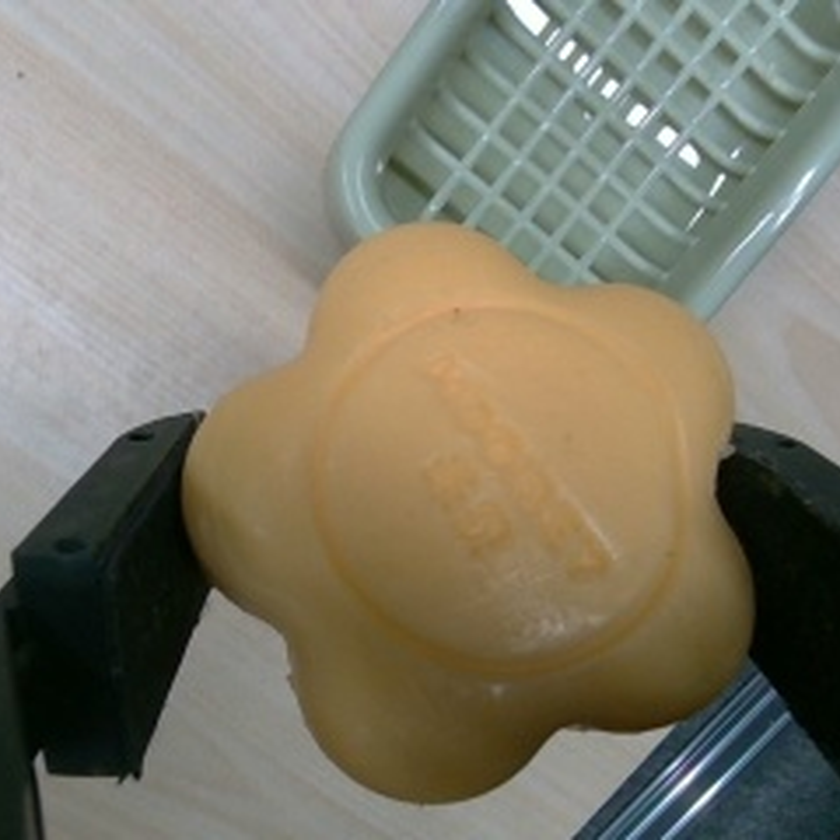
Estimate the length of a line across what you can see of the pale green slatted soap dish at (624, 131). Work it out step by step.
Actual size ≈ 11.3 cm
Opposite edges: (330, 159), (838, 159)
Apparent size = 838 − 330 = 508 px
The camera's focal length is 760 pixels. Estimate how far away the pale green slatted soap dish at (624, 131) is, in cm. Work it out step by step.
Distance from the camera = focal length × actual size / apparent size = 760 × 11.3 / 508 = 16.9 cm
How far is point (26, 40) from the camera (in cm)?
16.9
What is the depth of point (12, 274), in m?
0.180
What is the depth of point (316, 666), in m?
0.076
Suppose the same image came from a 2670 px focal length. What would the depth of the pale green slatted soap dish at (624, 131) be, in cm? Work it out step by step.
Distance from the camera = focal length × actual size / apparent size = 2670 × 11.3 / 508 = 59.4 cm
